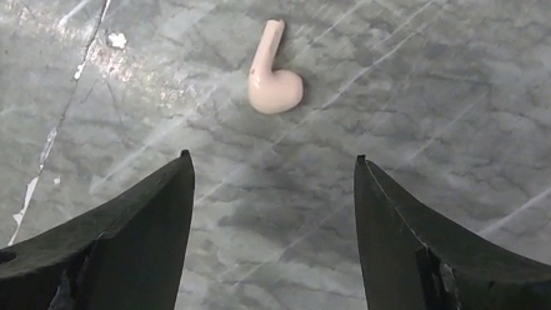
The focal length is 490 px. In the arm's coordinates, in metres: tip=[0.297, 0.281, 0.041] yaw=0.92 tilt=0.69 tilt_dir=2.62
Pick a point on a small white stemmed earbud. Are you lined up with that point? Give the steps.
Small white stemmed earbud: at (275, 90)
Going straight down, the gripper lands at: (284, 144)
Error right in the picture ~ -0.002 m
Error up in the picture ~ 0.021 m
Picture right, in the arm's axes = (cos(yaw), sin(yaw)) = (cos(0.92), sin(0.92)) = (0.606, 0.796)
Picture up, in the arm's axes = (-sin(yaw), cos(yaw)) = (-0.796, 0.606)
Move = error right * picture right + error up * picture up = -0.002 * (0.606, 0.796) + 0.021 * (-0.796, 0.606) = (-0.018, 0.011) m
Goal = tip + move = (0.297, 0.281) + (-0.018, 0.011) = (0.279, 0.292) m
Length of the move = sqrt((-0.018)**2 + 0.011**2) = 0.021 m
Lined up (within 0.02 m)? 0.021 >= 0.02, so no
